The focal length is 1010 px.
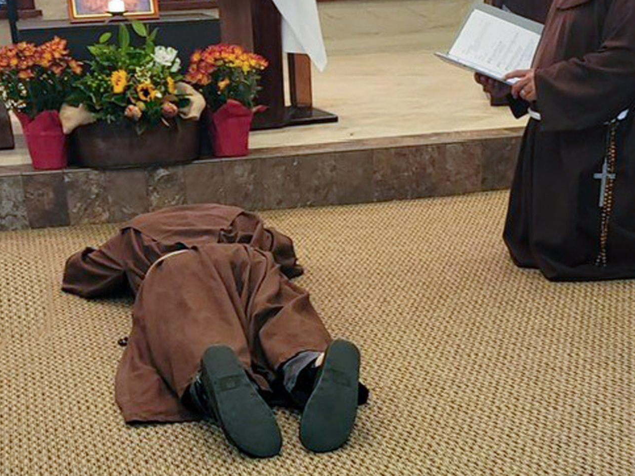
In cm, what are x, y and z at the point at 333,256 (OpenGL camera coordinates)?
(5, -6, -315)

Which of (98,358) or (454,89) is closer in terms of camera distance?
(98,358)

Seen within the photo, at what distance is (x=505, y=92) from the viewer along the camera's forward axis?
2.94m

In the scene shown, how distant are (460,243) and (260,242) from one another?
81 centimetres

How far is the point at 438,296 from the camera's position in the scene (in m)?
2.79

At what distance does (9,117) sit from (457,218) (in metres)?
1.74

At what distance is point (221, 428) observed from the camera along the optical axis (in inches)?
78.1

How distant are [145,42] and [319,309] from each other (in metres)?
1.60

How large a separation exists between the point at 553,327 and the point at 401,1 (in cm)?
441

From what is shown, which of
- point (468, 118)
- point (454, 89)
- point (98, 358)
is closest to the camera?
point (98, 358)

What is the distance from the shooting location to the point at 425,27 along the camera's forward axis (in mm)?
6680

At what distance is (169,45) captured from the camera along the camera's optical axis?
3.99m

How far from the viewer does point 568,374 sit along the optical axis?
2279 millimetres

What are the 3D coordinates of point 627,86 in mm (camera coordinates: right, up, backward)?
(824, 404, -2664)

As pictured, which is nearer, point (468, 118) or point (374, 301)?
point (374, 301)

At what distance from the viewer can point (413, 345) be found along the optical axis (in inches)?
96.9

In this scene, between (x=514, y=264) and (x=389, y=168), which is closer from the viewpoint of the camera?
(x=514, y=264)

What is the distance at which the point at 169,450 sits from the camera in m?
1.98

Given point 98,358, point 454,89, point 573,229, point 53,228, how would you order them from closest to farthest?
point 98,358 → point 573,229 → point 53,228 → point 454,89

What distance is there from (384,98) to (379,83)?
0.47 meters

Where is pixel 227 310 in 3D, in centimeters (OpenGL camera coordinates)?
(-20, -16, -223)

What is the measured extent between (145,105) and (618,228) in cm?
159

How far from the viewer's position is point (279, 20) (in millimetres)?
4019
